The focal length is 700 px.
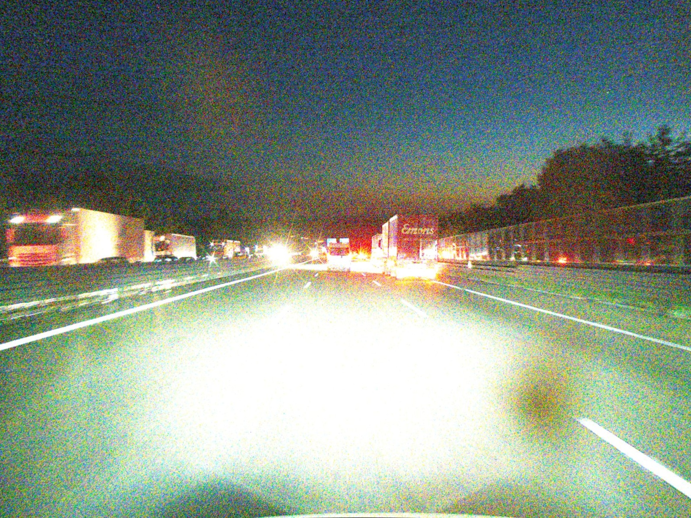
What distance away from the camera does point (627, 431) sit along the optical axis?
6217mm

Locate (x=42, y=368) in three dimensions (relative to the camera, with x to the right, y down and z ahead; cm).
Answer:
(-401, 138, 930)

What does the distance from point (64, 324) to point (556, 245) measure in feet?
93.0

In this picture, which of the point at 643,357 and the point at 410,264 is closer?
the point at 643,357

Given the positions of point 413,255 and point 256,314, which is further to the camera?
point 413,255

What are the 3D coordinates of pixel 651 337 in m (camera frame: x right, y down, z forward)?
(6.13, 1.50, 13.83)

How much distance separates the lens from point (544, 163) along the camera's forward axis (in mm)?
55892

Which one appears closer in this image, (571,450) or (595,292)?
(571,450)

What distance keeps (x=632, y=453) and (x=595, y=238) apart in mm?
27466

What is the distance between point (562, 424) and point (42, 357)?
746 centimetres

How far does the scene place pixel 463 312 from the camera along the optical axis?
19.6 metres

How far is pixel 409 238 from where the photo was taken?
138 feet

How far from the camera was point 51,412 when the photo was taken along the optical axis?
6.80 m

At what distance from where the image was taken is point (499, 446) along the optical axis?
568 centimetres

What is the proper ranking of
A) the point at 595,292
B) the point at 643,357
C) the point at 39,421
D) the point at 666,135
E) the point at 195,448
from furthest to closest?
the point at 666,135 → the point at 595,292 → the point at 643,357 → the point at 39,421 → the point at 195,448

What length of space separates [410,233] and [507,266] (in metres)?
8.49

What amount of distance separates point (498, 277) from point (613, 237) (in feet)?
43.8

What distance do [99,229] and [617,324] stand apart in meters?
33.1

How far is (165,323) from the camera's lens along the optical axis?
15.4m

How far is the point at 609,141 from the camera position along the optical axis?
40040 mm

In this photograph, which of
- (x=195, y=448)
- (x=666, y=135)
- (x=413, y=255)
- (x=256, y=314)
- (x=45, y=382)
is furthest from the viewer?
(x=666, y=135)

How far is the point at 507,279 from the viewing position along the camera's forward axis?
3979cm

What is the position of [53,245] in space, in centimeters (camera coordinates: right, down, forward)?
(-1494, -64, 3598)
